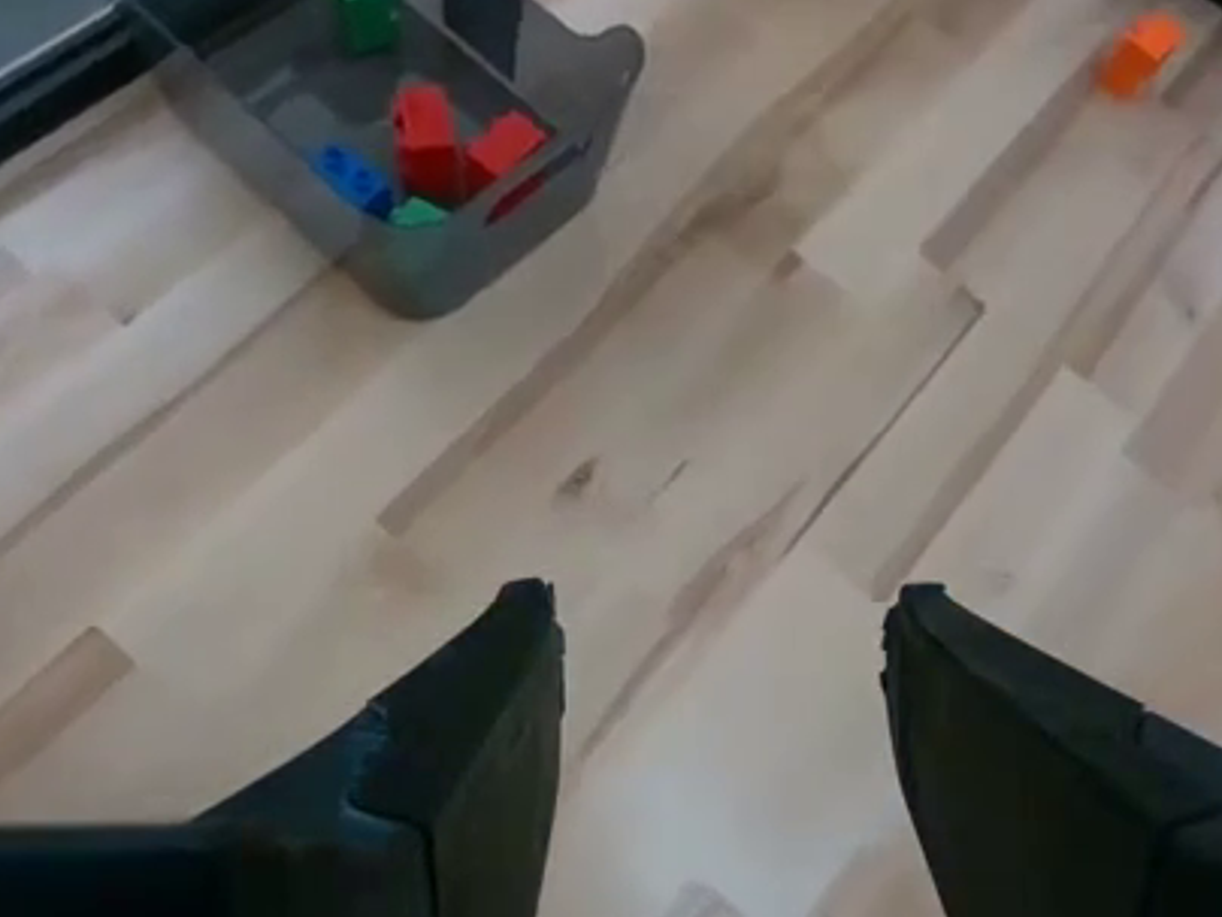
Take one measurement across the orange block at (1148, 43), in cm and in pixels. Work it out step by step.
Actual span ≈ 4.8 cm
Endpoints: (1110, 92), (1170, 16)
Span in pixels = √((1170 − 1110)² + (92 − 16)²) = 97 px
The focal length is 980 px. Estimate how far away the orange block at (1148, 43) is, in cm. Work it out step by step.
Distance from the camera = focal length × actual span ÷ span in pixels = 980 × 4.8 ÷ 97 = 48.5 cm
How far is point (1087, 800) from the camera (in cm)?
6.6
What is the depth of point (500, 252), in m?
0.409
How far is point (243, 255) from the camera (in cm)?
41.8
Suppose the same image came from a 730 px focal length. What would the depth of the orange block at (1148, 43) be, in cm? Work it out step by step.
Distance from the camera = focal length × actual span ÷ span in pixels = 730 × 4.8 ÷ 97 = 36.1 cm
